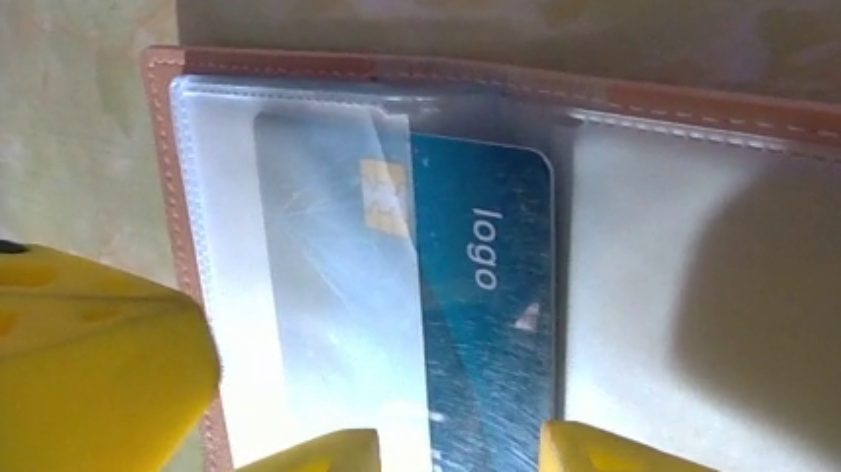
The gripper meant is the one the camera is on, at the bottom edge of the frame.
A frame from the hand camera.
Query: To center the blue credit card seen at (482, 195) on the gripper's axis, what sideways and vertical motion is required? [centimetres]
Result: Right 0.3 centimetres, up 2.6 centimetres.
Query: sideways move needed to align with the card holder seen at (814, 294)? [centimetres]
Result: Right 4.0 centimetres.
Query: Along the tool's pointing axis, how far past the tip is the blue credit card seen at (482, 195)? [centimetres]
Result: Roughly 2.1 centimetres.
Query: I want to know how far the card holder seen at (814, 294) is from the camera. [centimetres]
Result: Roughly 8.6 centimetres.
